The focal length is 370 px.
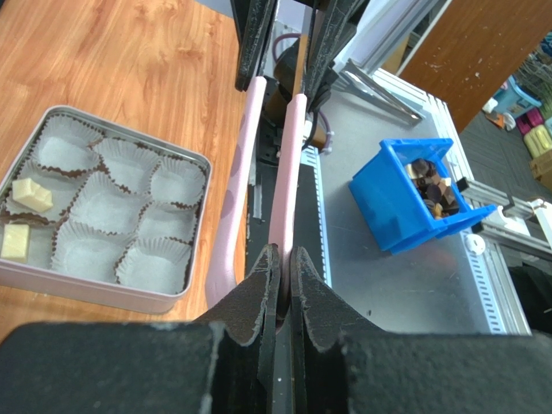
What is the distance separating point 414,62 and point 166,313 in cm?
236.7

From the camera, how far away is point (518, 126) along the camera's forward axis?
11.836 feet

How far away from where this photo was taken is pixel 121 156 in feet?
1.418

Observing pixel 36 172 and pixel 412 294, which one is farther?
pixel 412 294

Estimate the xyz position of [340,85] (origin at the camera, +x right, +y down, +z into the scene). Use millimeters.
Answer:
(134, -251, 769)

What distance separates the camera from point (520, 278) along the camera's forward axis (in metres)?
1.000

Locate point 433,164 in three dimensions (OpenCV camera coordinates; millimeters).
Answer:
(290, -79, 676)

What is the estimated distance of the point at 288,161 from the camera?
0.156 meters

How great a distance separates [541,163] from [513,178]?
444 mm

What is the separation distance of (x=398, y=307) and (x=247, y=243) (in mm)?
254

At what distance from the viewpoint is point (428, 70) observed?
2334mm

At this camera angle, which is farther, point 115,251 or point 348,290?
point 348,290

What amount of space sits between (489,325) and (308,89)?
0.648 m

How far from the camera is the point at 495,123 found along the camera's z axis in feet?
11.210

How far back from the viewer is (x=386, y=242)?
1.926ft

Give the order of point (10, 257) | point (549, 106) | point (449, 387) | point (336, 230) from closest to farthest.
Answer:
point (449, 387) → point (10, 257) → point (336, 230) → point (549, 106)

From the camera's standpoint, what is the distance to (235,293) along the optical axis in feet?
0.313

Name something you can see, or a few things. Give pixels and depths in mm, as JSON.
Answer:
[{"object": "blue bin", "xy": [398, 203], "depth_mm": 555}, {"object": "silver tin", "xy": [87, 291], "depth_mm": 344}]
